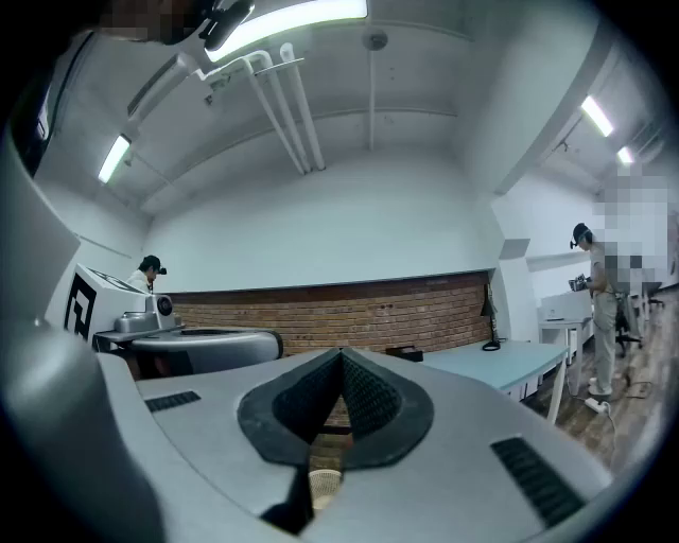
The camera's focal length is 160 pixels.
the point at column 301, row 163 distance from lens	163.6 cm
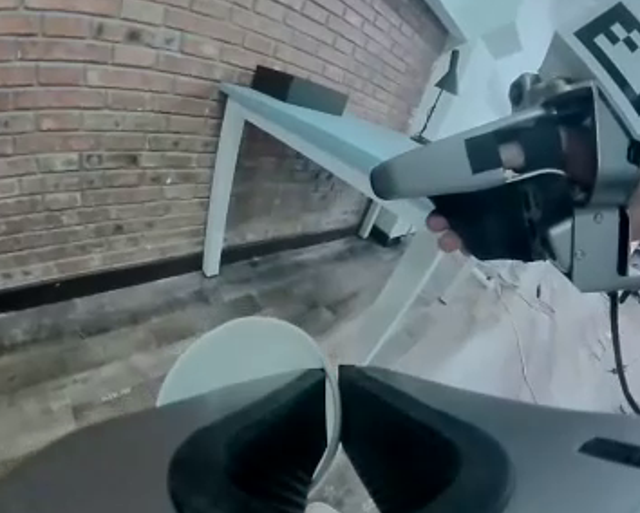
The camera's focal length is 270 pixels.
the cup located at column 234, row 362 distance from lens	11.9 cm
